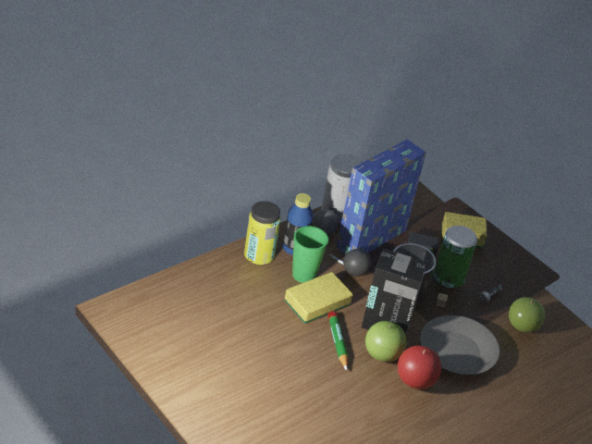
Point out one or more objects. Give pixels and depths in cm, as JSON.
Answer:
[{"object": "cup", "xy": [308, 252], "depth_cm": 242.0}, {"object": "box", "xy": [380, 197], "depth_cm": 247.7}]

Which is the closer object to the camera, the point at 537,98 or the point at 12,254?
the point at 12,254

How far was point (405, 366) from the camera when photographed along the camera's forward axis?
227.2 cm

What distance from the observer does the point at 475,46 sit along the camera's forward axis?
458.7cm

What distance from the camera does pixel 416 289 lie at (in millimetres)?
2305

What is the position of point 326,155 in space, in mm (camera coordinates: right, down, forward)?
(97, -214, 3965)

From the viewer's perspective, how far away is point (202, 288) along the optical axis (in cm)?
243.7

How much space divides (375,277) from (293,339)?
0.202 m

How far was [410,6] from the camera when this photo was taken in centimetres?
474.3

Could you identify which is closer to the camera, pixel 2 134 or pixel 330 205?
pixel 330 205

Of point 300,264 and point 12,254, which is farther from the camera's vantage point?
point 12,254

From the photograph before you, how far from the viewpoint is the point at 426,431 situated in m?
2.235

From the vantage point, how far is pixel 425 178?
3945 millimetres

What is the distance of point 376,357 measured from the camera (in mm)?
2325

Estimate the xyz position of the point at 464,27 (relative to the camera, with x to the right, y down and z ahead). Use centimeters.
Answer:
(64.5, -74.4, 468.2)

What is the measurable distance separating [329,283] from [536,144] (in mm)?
1910

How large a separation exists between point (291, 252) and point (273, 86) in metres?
1.762

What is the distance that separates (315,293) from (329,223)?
20.2cm
